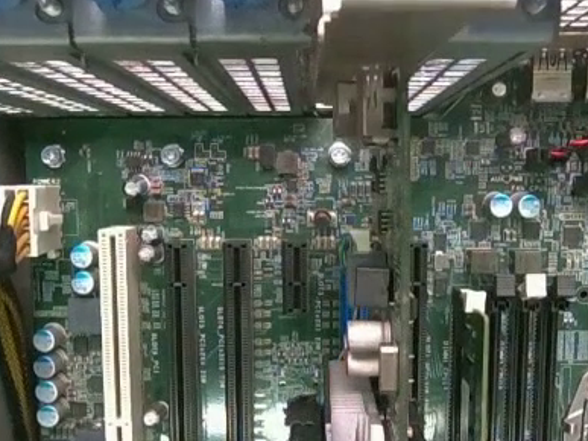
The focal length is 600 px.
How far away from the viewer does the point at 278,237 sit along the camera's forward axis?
0.698ft

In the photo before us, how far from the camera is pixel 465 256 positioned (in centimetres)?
21.0

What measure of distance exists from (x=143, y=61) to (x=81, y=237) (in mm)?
112

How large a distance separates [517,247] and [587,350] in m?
0.046

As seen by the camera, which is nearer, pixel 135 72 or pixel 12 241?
pixel 135 72

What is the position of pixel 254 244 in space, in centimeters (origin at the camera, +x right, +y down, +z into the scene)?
(-1.4, 0.8, 21.3)

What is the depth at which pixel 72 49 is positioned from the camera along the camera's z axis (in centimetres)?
10.7

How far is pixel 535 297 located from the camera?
194 mm

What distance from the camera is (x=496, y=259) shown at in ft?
0.672

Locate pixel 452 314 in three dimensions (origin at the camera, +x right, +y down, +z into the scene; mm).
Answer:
(57, 34, 211)

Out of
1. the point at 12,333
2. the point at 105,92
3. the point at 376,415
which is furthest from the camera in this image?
the point at 12,333

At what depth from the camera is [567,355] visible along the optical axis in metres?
0.211

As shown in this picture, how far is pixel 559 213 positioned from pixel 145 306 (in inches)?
5.95

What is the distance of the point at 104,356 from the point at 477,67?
0.151 metres

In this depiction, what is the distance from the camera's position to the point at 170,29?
103mm

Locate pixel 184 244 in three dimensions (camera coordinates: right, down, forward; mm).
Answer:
(-37, 8, 205)

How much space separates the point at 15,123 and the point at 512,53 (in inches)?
6.77

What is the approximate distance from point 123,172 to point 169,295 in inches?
1.82

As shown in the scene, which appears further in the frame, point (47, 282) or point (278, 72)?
point (47, 282)

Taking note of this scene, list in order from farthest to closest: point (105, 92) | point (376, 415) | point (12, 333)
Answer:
1. point (12, 333)
2. point (105, 92)
3. point (376, 415)

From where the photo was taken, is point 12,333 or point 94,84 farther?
point 12,333

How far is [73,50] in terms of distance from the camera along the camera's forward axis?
0.354ft

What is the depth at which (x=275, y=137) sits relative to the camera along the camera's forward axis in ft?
0.693
